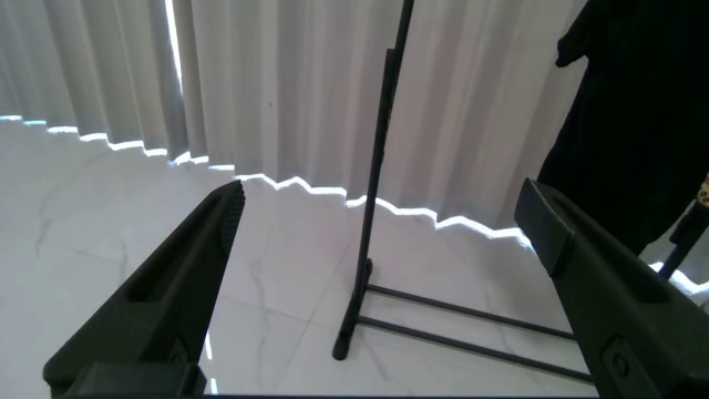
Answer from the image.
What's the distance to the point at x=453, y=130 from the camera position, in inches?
56.4 inches
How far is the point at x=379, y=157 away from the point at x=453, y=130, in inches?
26.1 inches
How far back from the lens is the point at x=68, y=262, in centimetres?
115.3 centimetres
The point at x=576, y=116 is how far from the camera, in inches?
32.2 inches
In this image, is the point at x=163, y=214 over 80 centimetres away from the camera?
yes
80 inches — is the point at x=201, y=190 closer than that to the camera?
yes
